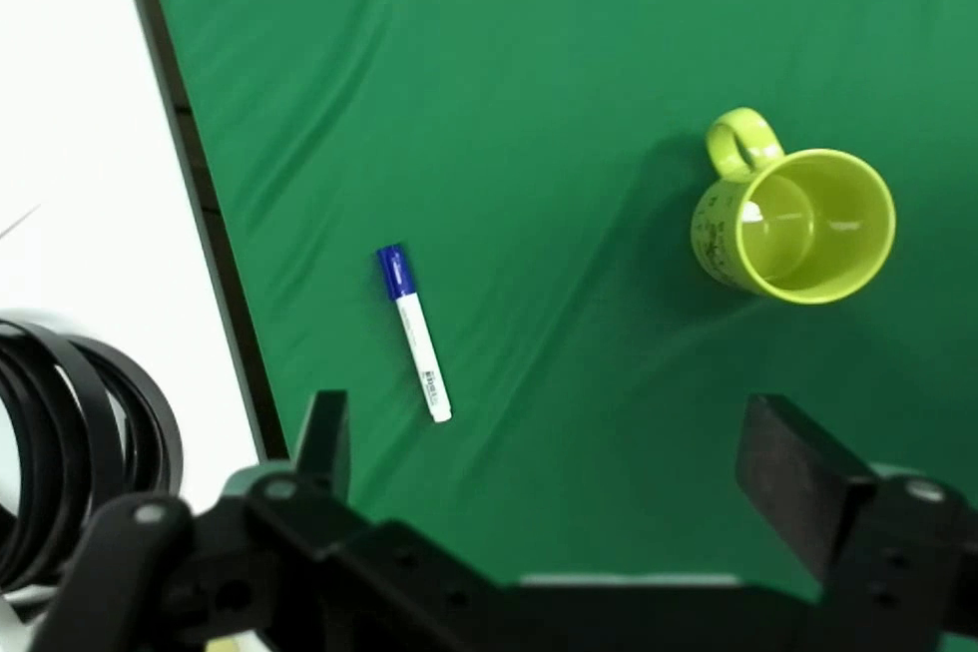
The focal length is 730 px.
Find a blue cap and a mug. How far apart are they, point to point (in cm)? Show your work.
Blue cap: at (401, 288), depth ≈ 51.0 cm
Mug: at (795, 213), depth ≈ 48.9 cm
Difference in the image plane ≈ 26.8 cm
Depth difference = 51.0 − 48.9 = 2.1 cm
Straight-line distance = √(difference in the image plane² + depth difference²) = √(26.8² + 2.1²) = 26.9 cm
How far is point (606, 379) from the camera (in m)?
0.524
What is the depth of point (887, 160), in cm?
48.6
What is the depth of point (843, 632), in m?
0.077
